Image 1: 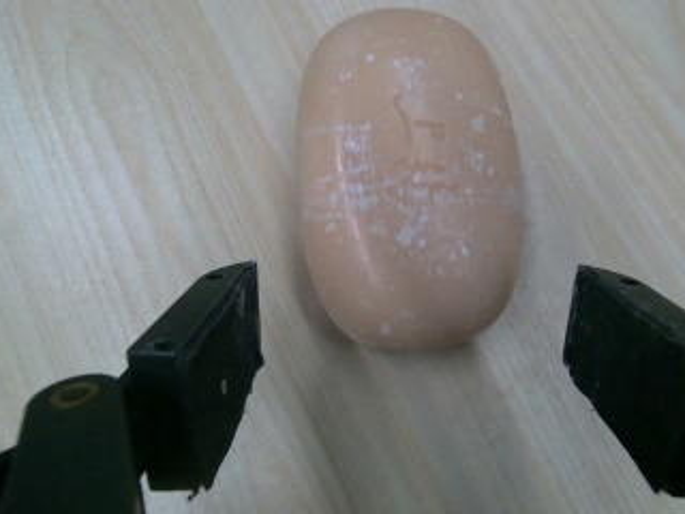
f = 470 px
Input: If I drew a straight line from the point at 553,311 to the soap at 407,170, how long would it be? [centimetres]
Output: I'd say 6.4 centimeters.
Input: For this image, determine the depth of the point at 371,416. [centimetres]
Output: It's 12.9 centimeters away.
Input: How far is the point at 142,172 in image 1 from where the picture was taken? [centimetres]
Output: Maybe 13.7 centimeters.
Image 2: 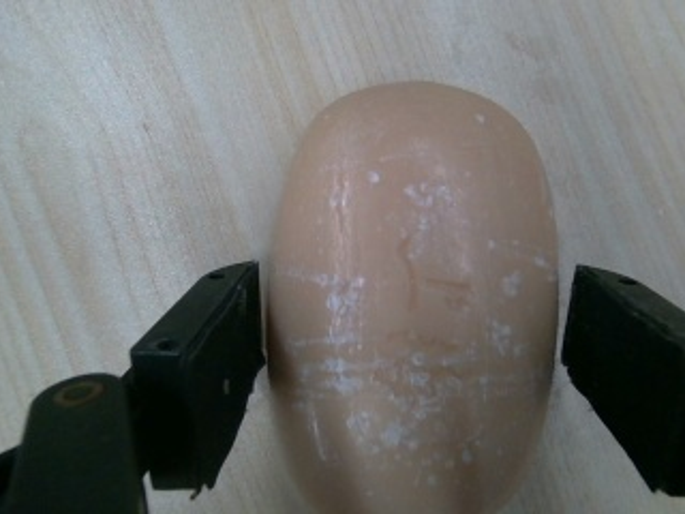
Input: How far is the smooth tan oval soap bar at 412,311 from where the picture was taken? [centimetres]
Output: About 7.1 centimeters.
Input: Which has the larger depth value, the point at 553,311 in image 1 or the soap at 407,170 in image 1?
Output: I think the point at 553,311 in image 1.
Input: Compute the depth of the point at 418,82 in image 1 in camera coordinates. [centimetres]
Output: The camera is 11.5 centimeters from the point at 418,82 in image 1.
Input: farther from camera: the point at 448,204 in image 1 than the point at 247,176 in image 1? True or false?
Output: false
